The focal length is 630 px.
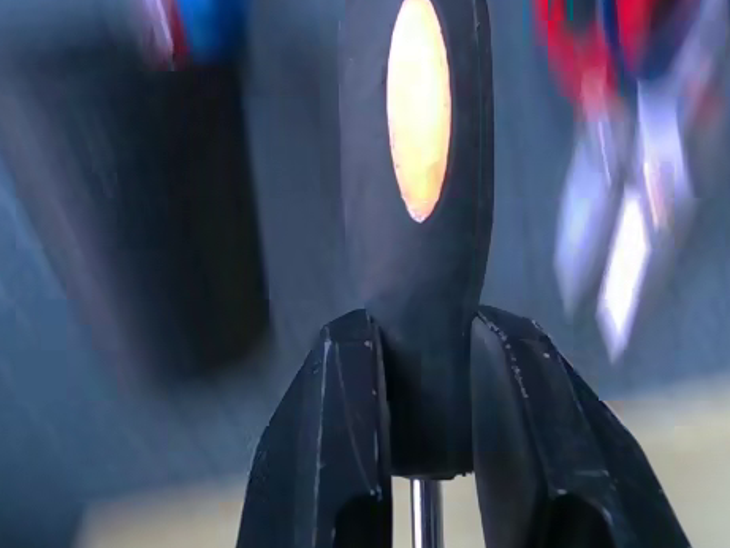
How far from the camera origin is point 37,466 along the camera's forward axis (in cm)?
35.3

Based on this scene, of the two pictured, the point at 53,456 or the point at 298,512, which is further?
the point at 53,456

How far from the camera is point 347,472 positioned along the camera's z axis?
6.6cm

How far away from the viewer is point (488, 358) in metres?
0.087

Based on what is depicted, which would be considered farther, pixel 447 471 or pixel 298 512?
pixel 447 471

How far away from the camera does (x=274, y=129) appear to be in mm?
250

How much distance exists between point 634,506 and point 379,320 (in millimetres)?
44

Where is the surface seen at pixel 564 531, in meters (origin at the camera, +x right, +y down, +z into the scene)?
(0.021, 0.027, 0.066)

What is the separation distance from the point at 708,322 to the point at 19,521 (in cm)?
41.1

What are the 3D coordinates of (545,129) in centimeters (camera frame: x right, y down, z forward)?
(7.3, -5.9, 25.3)

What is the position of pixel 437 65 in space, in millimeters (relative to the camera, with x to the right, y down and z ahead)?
(11, -31, 92)

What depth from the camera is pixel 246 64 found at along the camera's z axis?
0.234 meters

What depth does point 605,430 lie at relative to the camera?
0.072m

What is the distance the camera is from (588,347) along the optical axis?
318mm

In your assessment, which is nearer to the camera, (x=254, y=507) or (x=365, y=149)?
(x=254, y=507)

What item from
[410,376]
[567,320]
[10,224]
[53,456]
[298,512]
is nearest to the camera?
[298,512]

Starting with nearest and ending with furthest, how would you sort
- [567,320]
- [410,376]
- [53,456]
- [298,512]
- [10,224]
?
[298,512] → [410,376] → [10,224] → [567,320] → [53,456]

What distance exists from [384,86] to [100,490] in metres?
0.351

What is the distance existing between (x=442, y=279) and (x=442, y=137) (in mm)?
21

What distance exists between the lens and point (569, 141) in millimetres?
257

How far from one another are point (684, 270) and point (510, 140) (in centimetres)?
11.4

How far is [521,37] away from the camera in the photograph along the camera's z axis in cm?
23.2
